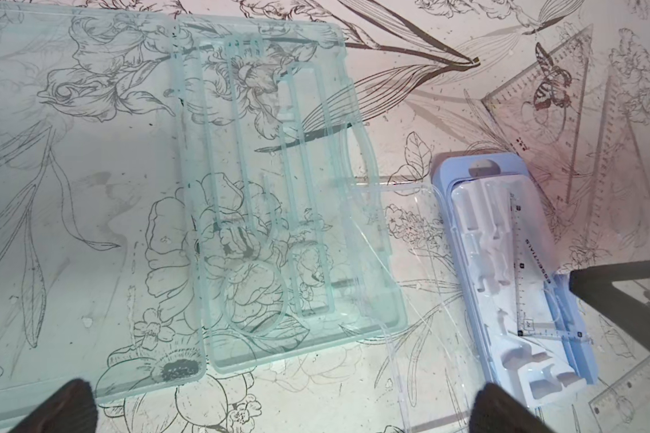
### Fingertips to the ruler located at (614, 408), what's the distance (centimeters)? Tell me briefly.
approx 39.4cm

